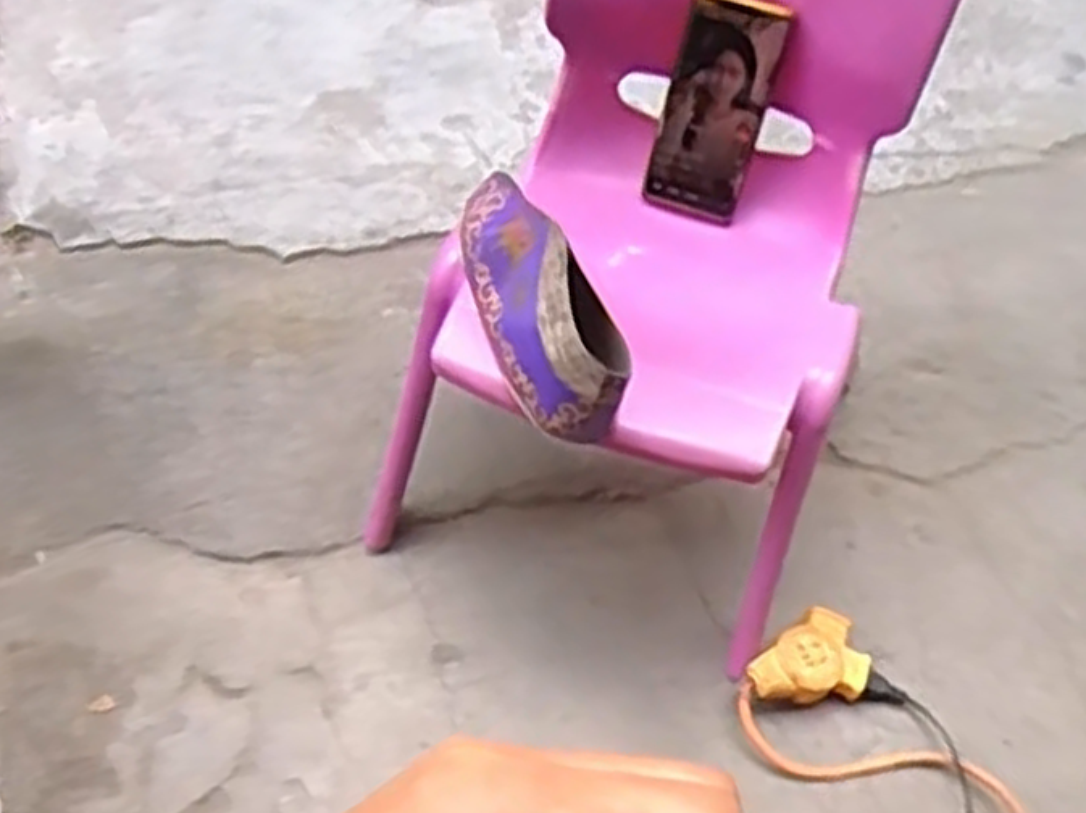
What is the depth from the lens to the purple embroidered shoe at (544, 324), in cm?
80.3
